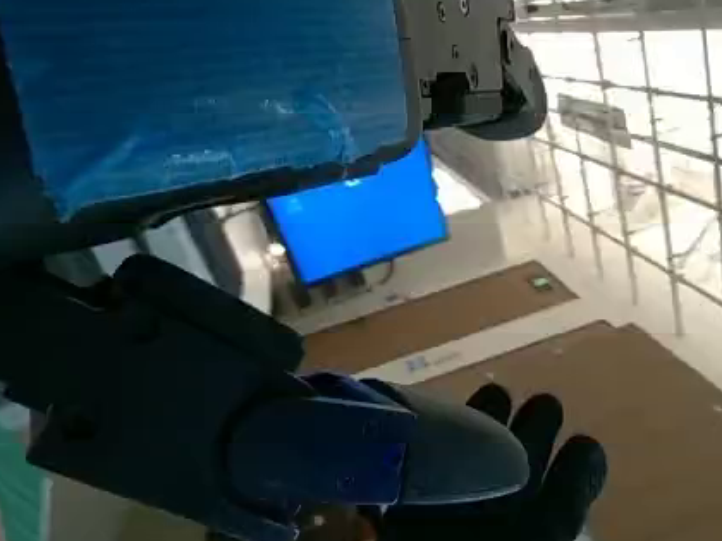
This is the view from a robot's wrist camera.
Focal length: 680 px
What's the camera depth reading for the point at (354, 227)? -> Looks like 1.38 metres.
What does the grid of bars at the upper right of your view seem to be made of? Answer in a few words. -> Probably metal
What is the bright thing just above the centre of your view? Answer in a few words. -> A lit blue screen
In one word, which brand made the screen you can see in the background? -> Unknown
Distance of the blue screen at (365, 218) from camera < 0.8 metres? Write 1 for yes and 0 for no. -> 0
